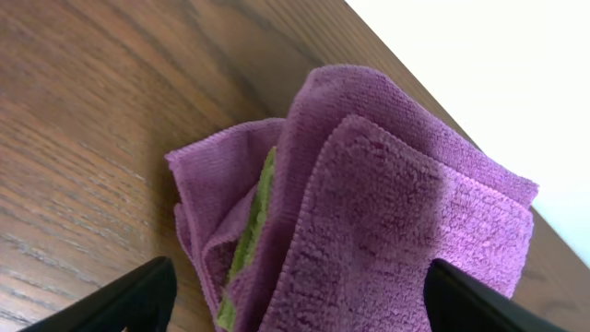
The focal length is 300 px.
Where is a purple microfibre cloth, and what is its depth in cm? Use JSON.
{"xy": [369, 212], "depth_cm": 11.8}
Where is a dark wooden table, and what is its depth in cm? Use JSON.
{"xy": [84, 121], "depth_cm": 15.4}
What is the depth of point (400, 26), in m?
0.266
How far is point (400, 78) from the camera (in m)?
0.276
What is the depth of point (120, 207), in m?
0.157
